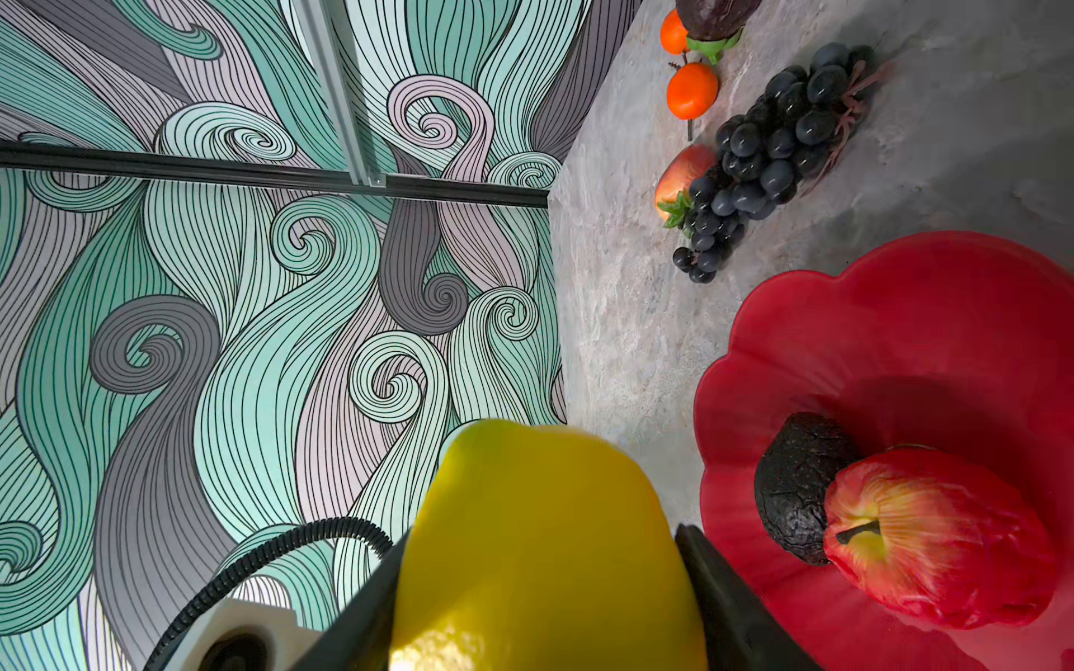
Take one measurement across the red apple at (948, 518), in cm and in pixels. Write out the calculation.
True size ≈ 6.4 cm
Opposite edges: (914, 616), (968, 462)
Apparent size = √((968 − 914)² + (616 − 462)²) = 163 px
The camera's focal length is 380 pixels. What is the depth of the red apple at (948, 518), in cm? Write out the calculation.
Depth = focal length × true size / apparent size = 380 × 6.4 / 163 = 14.9 cm
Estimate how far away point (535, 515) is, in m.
0.07
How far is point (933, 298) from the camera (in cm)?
17.1
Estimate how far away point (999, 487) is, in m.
0.15
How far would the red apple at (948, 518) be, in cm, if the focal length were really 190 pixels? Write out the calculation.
Depth = focal length × true size / apparent size = 190 × 6.4 / 163 = 7.5 cm
